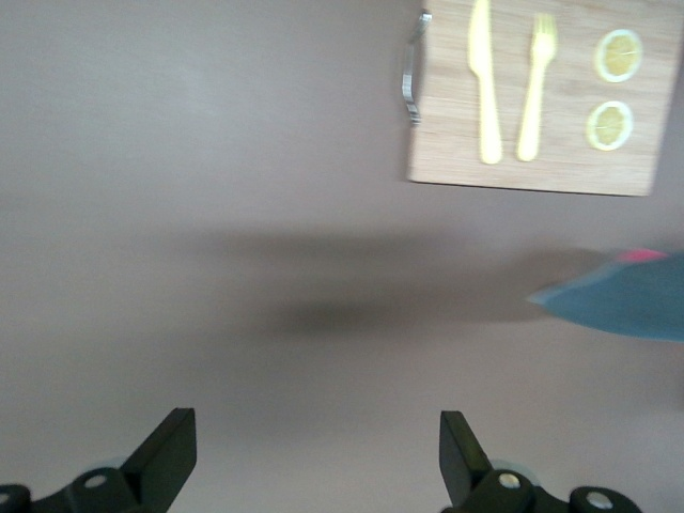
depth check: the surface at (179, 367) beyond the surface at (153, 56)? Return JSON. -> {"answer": true}
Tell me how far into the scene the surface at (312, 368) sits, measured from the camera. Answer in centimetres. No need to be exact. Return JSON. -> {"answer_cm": 51}
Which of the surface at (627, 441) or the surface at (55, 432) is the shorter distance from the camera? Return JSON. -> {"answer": "surface at (55, 432)"}
